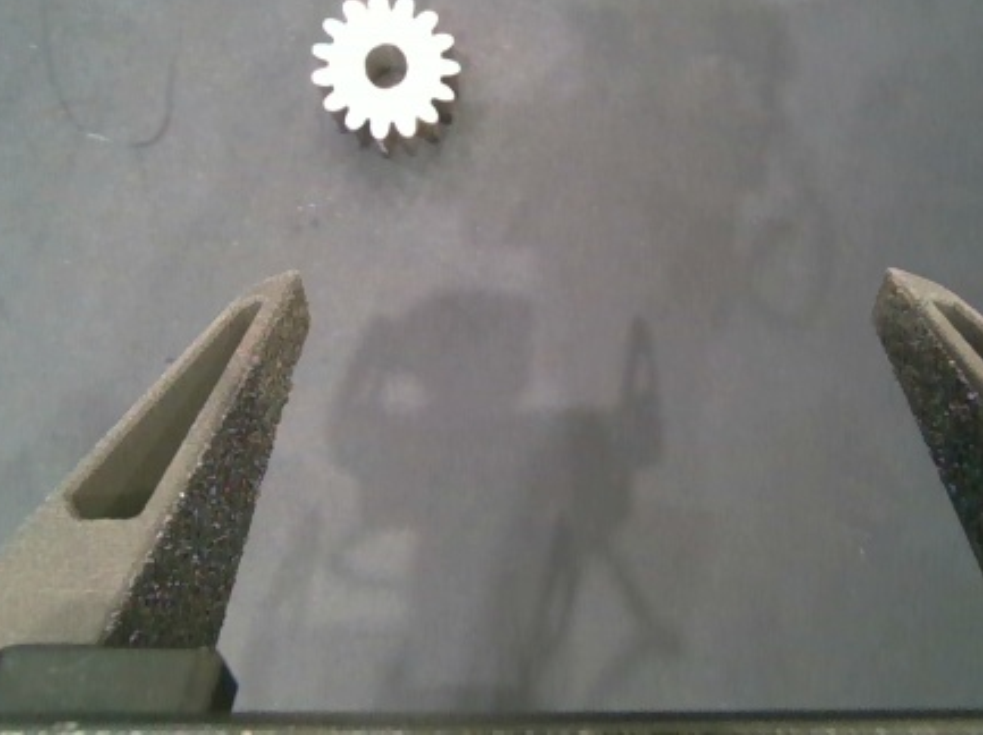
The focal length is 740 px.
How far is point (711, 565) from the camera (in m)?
0.301
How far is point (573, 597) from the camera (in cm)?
29.7
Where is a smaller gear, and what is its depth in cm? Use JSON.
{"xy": [389, 73], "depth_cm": 27.4}
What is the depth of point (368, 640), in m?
0.292
